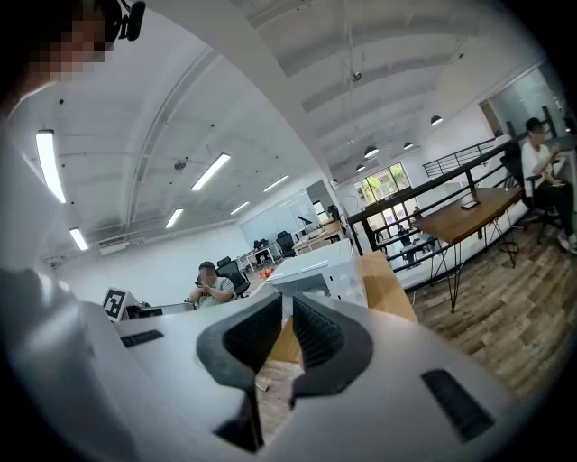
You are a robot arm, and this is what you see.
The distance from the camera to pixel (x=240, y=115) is 2.2 metres.
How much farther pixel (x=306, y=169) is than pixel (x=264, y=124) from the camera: 2.6 metres.
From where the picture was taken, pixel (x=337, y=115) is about 2.9 metres away.
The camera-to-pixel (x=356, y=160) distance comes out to 5.3 metres.
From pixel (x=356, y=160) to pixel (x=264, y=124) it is 4.4 metres.
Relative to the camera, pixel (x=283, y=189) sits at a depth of 5.7 metres.
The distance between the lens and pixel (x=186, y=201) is 4.0 metres.
